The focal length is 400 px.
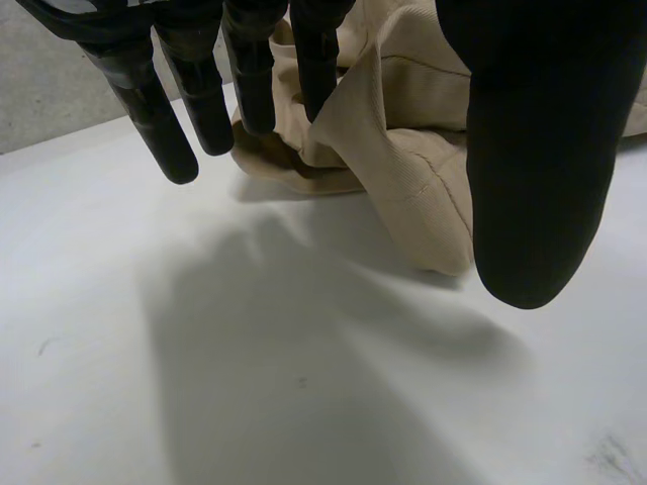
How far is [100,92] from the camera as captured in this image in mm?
565

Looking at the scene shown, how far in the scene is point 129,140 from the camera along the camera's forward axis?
1.602 feet

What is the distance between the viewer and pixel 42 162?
0.467 metres

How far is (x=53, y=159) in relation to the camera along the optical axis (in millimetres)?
473

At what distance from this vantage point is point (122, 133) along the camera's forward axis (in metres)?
0.510

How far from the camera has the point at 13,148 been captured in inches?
21.21

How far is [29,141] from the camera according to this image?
1.791ft

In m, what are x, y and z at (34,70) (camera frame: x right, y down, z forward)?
(-0.382, -0.232, 0.519)

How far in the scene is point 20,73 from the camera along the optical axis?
0.514m

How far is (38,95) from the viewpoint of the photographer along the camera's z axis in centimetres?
53.2
